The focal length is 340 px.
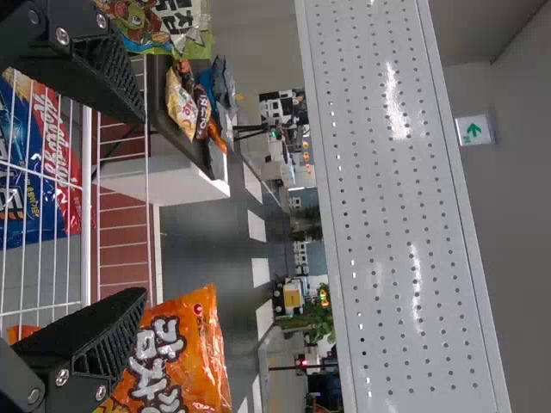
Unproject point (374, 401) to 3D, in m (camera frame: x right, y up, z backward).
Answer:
(0.115, -0.240, -0.408)

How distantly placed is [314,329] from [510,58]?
6.296 metres

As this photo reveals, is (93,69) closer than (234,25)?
Yes

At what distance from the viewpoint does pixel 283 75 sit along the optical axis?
7.935 feet

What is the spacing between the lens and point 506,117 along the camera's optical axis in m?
2.241

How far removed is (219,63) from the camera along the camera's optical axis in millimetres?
1728

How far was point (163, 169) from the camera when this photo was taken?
6.362 ft

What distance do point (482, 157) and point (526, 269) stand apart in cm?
81.3

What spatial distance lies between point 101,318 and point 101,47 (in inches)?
4.10

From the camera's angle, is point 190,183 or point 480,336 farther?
point 190,183

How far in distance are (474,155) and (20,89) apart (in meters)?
2.705

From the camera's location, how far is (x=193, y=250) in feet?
11.394

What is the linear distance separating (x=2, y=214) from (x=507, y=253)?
266.1 centimetres

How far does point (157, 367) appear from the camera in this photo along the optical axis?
1.275 feet

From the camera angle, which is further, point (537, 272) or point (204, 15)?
point (537, 272)

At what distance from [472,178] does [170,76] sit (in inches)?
87.55

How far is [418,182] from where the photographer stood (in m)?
0.447

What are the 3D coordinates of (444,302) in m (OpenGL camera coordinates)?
(0.204, -0.122, -0.417)

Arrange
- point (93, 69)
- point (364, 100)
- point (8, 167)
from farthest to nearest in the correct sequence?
point (364, 100), point (8, 167), point (93, 69)

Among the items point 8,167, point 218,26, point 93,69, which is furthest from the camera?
point 218,26

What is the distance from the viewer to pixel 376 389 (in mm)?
410

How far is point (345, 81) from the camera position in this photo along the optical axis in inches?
19.05

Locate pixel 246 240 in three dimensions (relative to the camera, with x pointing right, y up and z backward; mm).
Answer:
(-530, -586, -5520)
